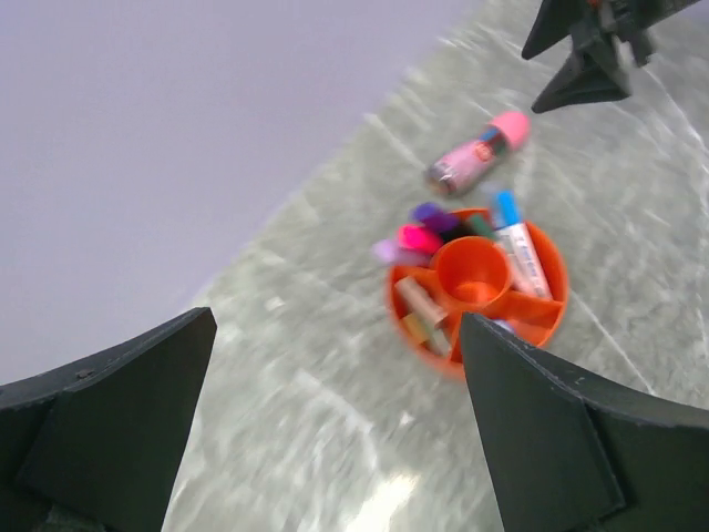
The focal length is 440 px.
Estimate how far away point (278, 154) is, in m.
0.522
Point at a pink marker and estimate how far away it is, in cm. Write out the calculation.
Location: (461, 166)
Opposite edges: (434, 188), (527, 119)
Size in pixels = sqrt((527 - 434)**2 + (188 - 119)**2) = 116 px
Real size ~ 13.5 cm
Depth = focal length * real size / size in pixels = 440 * 13.5 / 116 = 51.2 cm
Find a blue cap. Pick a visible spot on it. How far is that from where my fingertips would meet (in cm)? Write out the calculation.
Where the fingertips would meet: pixel (335, 320), depth ~ 14.9 cm
Blue cap: pixel (511, 216), depth ~ 37.5 cm
Ahead = object depth - fingertip depth = 37.5 - 14.9 = 22.6 cm
Right of the fingertips ~ 14.3 cm
Down from the fingertips ~ -6.3 cm
Straight-line distance = sqrt(ahead**2 + right**2 + down**2) = sqrt(22.6**2 + 14.3**2 + (-6.3)**2) = 27.5 cm
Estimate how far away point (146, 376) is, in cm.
10.2
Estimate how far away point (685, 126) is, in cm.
48.5
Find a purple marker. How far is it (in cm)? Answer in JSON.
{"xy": [388, 249], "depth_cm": 36.2}
